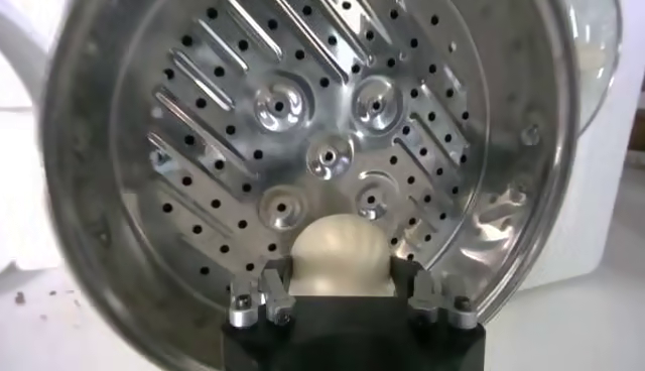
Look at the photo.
Q: What's the distance between the baozi near x=341, y=252 and the steamer floor near x=312, y=131, in cm? Format: JSON
A: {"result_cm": 8.8}
Q: distance camera the steamer floor near x=312, y=131
[cm] Format: JSON
A: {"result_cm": 24.0}
Q: What depth would a depth sensor at the camera report for the baozi near x=341, y=252, in cm? Format: JSON
A: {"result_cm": 23.5}
Q: Is the camera closer to the spot at x=445, y=25 than to the spot at x=623, y=186? Format: JSON
A: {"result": true}
Q: Would the spot at x=235, y=194 be more than 60 cm from the camera in this shot? Format: JSON
A: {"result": false}
Q: Let me know the depth of the spot at x=21, y=76. [cm] Format: JSON
A: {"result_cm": 29.2}
Q: What is the Euclidean distance between the spot at x=623, y=186 and the spot at x=235, y=194, in cm? Format: JSON
A: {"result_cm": 105.2}
Q: Straight-line distance, the spot at x=21, y=76 to the spot at x=288, y=180, in cm? Format: JSON
A: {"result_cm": 26.1}
